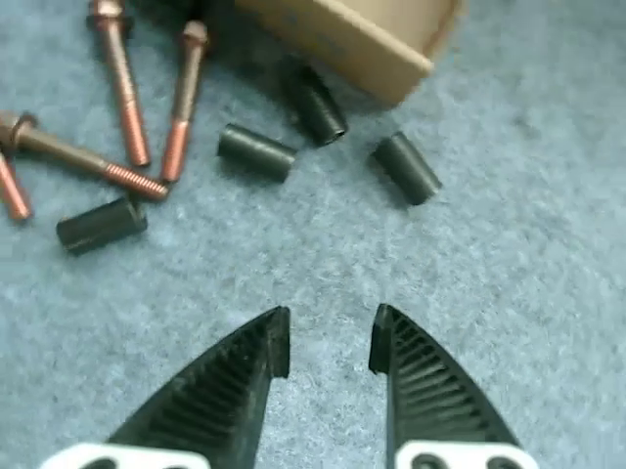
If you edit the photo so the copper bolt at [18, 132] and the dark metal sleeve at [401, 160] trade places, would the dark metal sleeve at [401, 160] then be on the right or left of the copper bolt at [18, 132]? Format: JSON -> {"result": "left"}
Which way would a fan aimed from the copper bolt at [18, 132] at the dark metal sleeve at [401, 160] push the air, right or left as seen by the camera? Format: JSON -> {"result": "right"}
